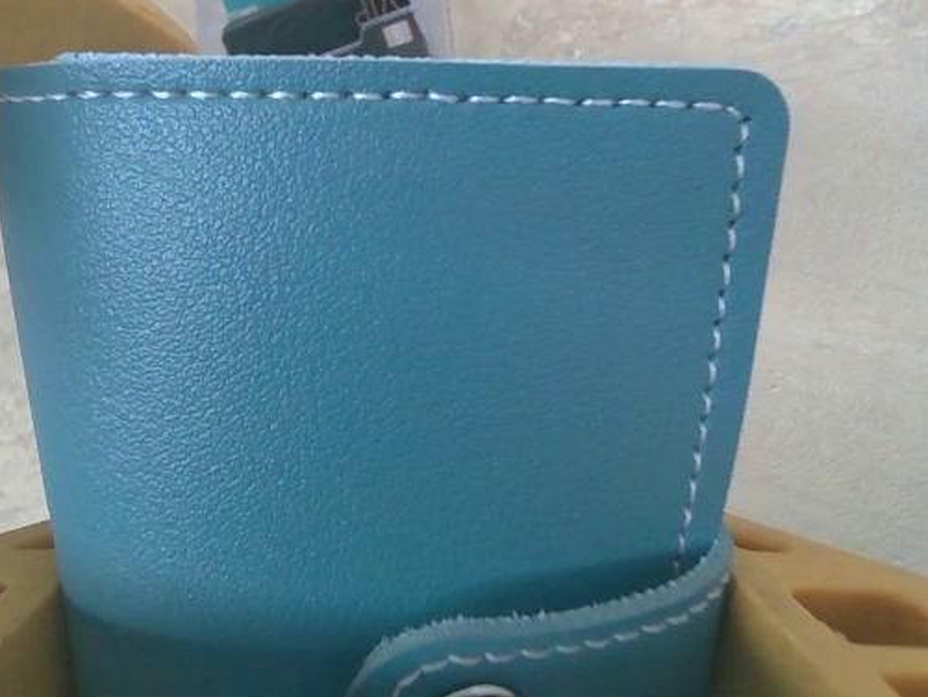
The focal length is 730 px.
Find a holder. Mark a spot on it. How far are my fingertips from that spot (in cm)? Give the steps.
Where the fingertips would meet: at (397, 540), depth ≈ 9.4 cm
Holder: at (358, 354), depth ≈ 6.0 cm
Ahead = object depth - fingertip depth = 6.0 - 9.4 = -3.4 cm
Right of the fingertips ≈ -0.3 cm
Down from the fingertips ≈ -2.8 cm
Distance = sqrt(ahead^2 + right^2 + down^2) = sqrt((-3.4)^2 + (-0.3)^2 + (-2.8)^2) = 4.4 cm
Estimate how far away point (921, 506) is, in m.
0.188
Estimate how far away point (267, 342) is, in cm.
5.9
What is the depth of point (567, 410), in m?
0.062
